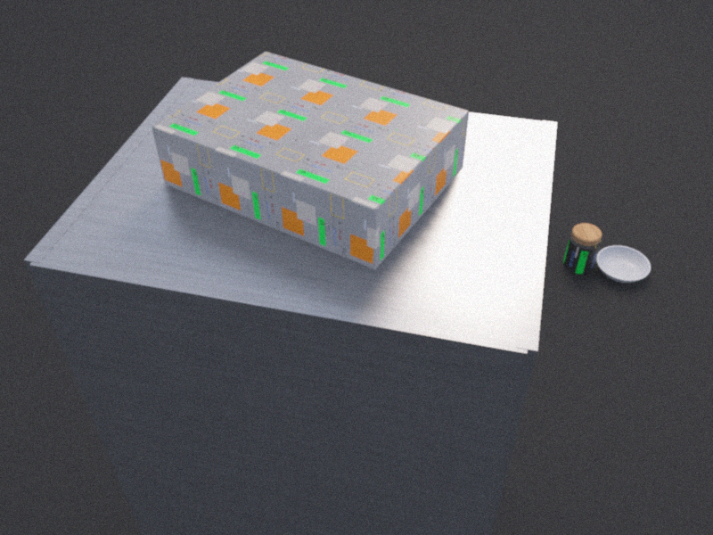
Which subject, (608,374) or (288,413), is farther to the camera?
(608,374)

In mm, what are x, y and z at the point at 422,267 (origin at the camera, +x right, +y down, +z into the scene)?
(51, 0, 560)

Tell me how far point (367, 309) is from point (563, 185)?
4.221 ft

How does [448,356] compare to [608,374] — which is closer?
[448,356]

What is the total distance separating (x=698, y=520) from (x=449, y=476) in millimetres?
665

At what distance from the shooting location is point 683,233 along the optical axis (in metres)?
1.569

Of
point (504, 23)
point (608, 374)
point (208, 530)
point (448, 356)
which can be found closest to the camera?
point (448, 356)

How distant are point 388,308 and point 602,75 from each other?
5.896ft

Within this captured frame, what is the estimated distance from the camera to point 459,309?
526 mm

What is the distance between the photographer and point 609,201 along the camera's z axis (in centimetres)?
165.4

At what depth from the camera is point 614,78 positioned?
2073 millimetres

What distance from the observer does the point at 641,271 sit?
1468 mm

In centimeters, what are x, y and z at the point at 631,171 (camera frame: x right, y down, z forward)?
(65.9, -23.0, 173.7)

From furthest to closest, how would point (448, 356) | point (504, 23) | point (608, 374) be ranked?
point (504, 23), point (608, 374), point (448, 356)

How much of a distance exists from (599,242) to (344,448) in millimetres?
960

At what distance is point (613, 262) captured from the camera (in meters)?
1.496

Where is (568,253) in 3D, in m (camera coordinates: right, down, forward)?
(0.426, -0.028, 1.458)

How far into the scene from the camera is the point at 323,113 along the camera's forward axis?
61.3 cm

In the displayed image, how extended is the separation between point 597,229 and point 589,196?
0.257 m

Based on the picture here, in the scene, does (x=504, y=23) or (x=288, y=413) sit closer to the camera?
(x=288, y=413)

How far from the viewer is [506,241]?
581mm

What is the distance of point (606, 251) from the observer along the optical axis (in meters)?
1.498

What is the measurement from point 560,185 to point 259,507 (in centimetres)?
119.7
